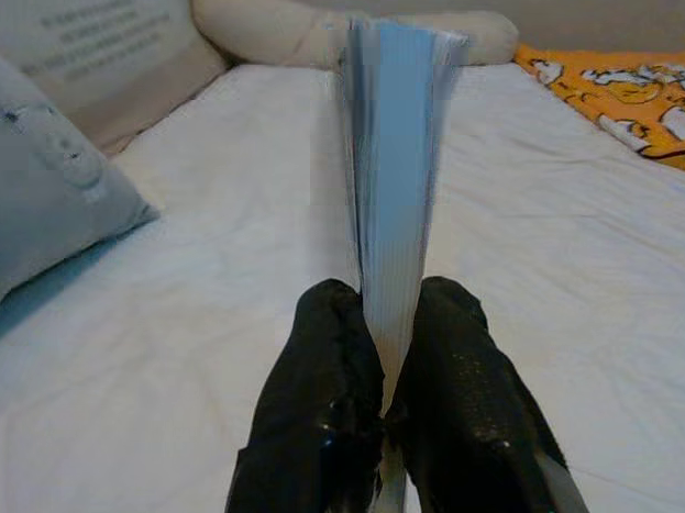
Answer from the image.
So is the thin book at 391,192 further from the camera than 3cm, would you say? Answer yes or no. yes
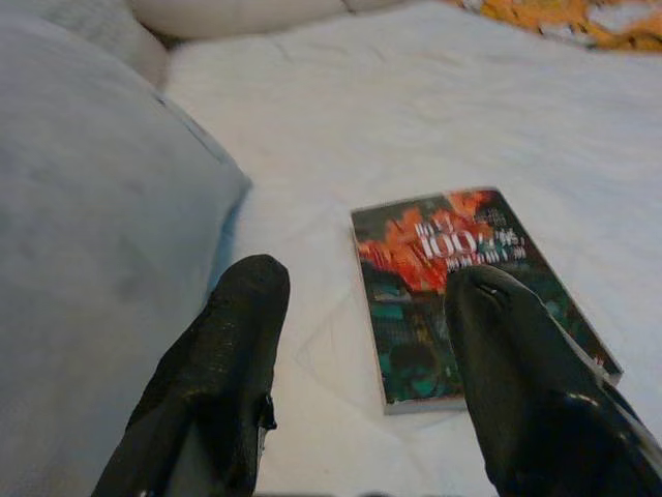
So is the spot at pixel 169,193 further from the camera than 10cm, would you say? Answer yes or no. yes
